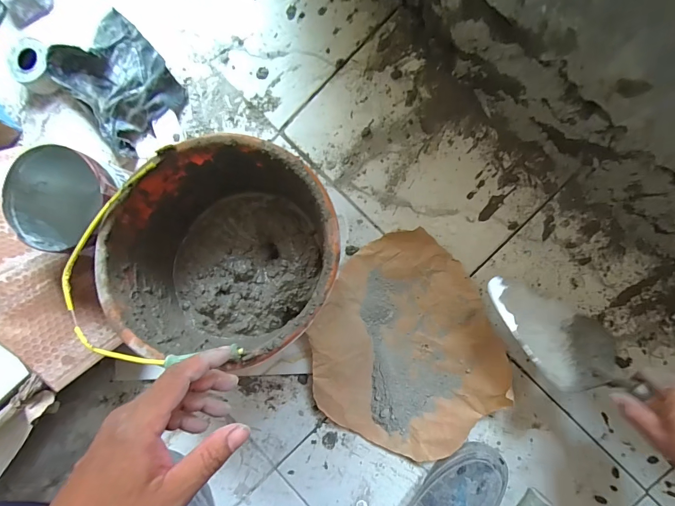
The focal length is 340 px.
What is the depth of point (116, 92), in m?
0.590
